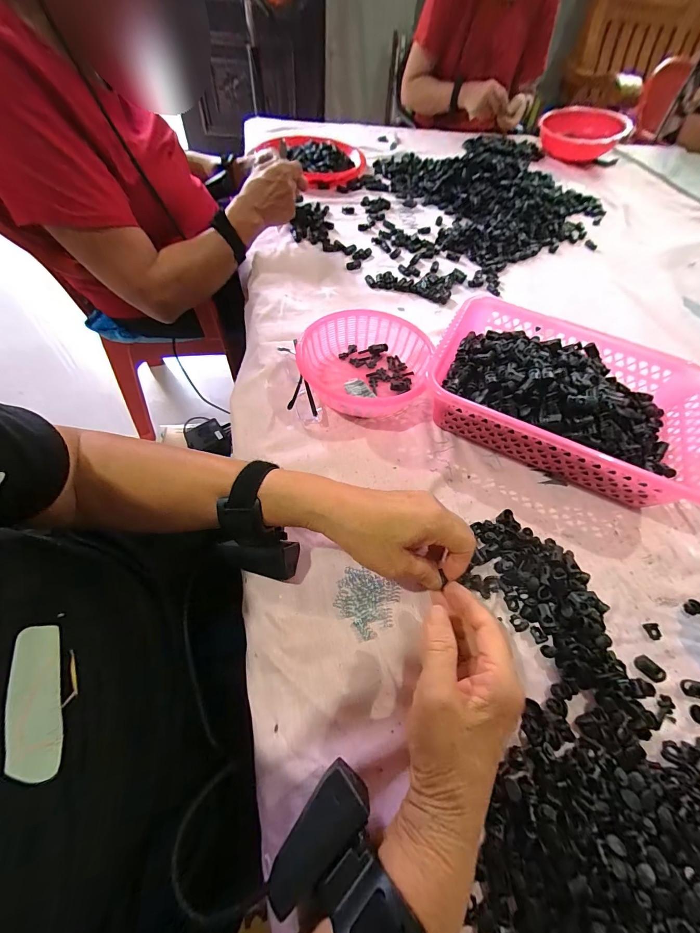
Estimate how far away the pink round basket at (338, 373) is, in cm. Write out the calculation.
Edges: (295, 355), (433, 355)
True size ≈ 18.0 cm
Size in the image = 433 - 295 = 138 px
Focal length ≈ 340 px
Depth = focal length × true size / size in the image = 340 × 18.0 / 138 = 44.3 cm
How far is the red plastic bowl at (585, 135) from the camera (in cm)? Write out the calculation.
Edges: (538, 123), (631, 131)
True size ≈ 28.9 cm
Size in the image = √((631 - 538)² + (131 - 123)²) = 93 px
Depth = focal length × true size / size in the image = 340 × 28.9 / 93 = 105.7 cm
